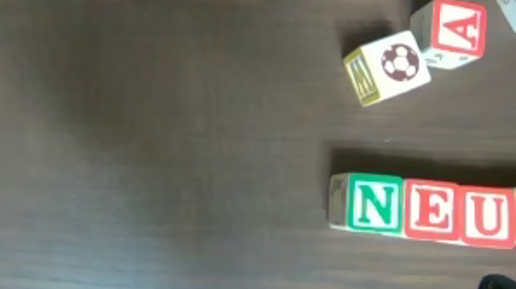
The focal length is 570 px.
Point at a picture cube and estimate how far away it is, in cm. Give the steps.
Position in the image: (387, 70)
Opposite edges: (350, 82), (419, 54)
Size in pixels = √((419 - 350)² + (82 - 54)²) = 74 px
Actual size ≈ 4.0 cm
Depth = focal length × actual size / size in pixels = 570 × 4.0 / 74 = 30.8 cm
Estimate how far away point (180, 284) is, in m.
0.301
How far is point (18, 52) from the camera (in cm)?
31.6
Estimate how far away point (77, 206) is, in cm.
30.4
